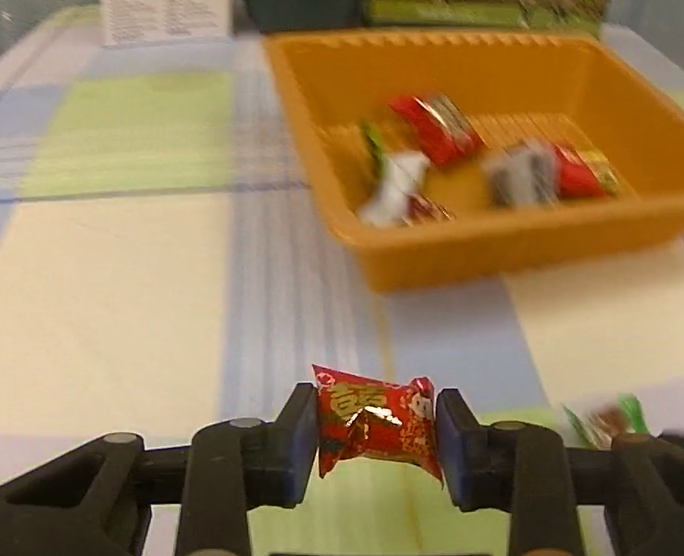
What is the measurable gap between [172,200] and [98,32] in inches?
13.60

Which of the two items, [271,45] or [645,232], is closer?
[645,232]

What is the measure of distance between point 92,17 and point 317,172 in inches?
20.18

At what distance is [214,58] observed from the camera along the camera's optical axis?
49.8cm

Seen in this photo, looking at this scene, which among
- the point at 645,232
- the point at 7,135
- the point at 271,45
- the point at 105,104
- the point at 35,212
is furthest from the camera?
the point at 105,104

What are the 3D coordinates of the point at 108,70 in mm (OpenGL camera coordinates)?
(-218, 189, -476)

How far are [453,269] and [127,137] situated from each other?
25.5 cm

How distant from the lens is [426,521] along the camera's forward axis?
205mm

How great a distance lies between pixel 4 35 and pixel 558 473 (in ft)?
2.981

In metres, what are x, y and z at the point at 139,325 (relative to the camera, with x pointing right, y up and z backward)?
(-0.100, -0.023, -0.270)

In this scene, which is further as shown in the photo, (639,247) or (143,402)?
(639,247)

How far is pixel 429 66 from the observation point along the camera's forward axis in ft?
1.279

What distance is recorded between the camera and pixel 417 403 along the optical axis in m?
0.146

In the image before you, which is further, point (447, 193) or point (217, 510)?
point (447, 193)

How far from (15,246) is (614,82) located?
0.429 meters

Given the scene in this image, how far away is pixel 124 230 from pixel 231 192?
0.070 meters

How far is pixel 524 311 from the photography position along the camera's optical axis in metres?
0.288

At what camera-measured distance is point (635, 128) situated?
1.213 feet

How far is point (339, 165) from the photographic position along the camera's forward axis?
1.211 ft

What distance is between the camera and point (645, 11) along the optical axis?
2.460ft

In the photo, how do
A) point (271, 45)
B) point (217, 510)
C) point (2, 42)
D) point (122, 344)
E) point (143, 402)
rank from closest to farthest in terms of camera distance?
point (217, 510), point (143, 402), point (122, 344), point (271, 45), point (2, 42)

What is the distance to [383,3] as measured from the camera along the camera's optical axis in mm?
531

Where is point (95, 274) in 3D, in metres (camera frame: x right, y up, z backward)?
(-0.134, 0.001, -0.292)
